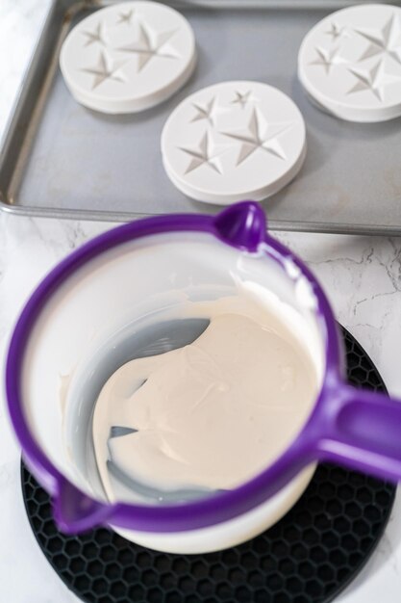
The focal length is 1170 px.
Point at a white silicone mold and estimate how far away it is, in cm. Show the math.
Pixel: (233, 143)
Edge pixels: (163, 158), (304, 127)
Apparent size = sqrt((304 - 163)**2 + (158 - 127)**2) = 144 px
True size ~ 8.2 cm
Distance from the camera = focal length * true size / apparent size = 1170 * 8.2 / 144 = 66.6 cm
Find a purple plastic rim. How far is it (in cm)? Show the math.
Pixel: (211, 508)
Edge pixels: (89, 528), (260, 207)
Apparent size = sqrt((260 - 89)**2 + (528 - 207)**2) = 364 px
True size ~ 14.1 cm
Distance from the camera = focal length * true size / apparent size = 1170 * 14.1 / 364 = 45.3 cm
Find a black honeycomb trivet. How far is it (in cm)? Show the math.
Pixel: (247, 565)
Edge pixels: (62, 577), (391, 505)
Apparent size = sqrt((391 - 62)**2 + (577 - 505)**2) = 337 px
True size ~ 15.2 cm
Distance from the camera = focal length * true size / apparent size = 1170 * 15.2 / 337 = 52.8 cm
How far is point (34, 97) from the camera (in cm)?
73.1
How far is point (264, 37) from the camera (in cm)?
73.9
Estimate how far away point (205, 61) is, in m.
0.736
